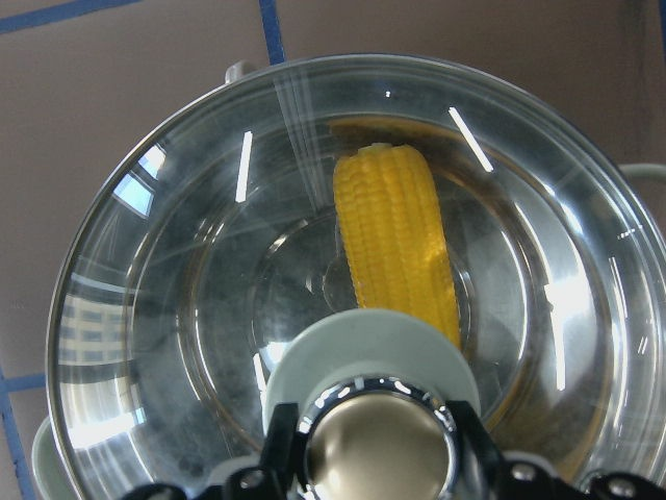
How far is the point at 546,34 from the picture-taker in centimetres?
29.6

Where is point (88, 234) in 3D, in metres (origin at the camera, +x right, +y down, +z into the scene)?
(-0.101, -0.005, 0.193)

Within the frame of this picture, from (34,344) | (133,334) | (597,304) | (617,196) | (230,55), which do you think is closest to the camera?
(617,196)

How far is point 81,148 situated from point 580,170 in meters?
0.30

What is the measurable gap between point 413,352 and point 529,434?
14.3 centimetres

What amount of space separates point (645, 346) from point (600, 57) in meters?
0.19

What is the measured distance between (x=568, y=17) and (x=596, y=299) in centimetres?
18.8

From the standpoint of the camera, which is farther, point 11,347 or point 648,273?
point 11,347

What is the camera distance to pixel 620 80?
29.7 cm

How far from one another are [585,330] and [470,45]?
7.28 inches

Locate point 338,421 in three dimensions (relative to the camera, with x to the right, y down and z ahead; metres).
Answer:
(0.000, 0.048, 0.132)

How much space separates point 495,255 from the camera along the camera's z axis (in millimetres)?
273

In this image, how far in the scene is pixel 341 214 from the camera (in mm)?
232

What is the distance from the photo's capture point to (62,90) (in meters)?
0.32

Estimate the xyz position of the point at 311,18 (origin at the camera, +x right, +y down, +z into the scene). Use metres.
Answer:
(-0.017, -0.144, 0.303)

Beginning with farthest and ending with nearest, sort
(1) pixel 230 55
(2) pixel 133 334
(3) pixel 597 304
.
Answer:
(1) pixel 230 55, (2) pixel 133 334, (3) pixel 597 304

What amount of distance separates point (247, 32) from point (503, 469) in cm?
28.8

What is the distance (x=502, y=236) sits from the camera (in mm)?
267

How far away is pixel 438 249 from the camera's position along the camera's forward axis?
22.8 centimetres

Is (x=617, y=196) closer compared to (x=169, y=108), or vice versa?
(x=617, y=196)

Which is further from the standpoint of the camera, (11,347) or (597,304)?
(11,347)

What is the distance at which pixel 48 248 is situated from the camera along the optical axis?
329 mm

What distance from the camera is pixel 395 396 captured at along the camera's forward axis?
0.13 m
